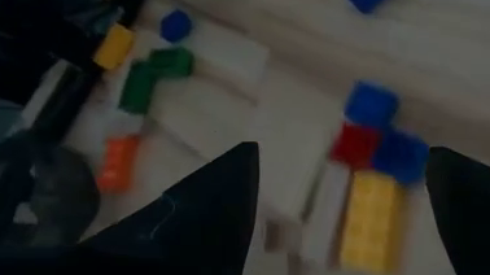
When swapping the small blue brick at [372, 104] and the yellow brick at [113, 51], which object travels toward the left of the frame: the small blue brick at [372, 104] or the yellow brick at [113, 51]? the small blue brick
Stretching a string straight from the camera to each, which of the yellow brick at [113, 51] or the small blue brick at [372, 104] needs less string? the small blue brick
If a banner gradually covered the image from the bottom up, which of the small blue brick at [372, 104] or the yellow brick at [113, 51] would be hidden first? the small blue brick
If the yellow brick at [113, 51] tows the small blue brick at [372, 104] behind it, which way is the pair heading in the image, right or left? left
Would the yellow brick at [113, 51] need a longer hook than the small blue brick at [372, 104] to pull it in to the camera? yes
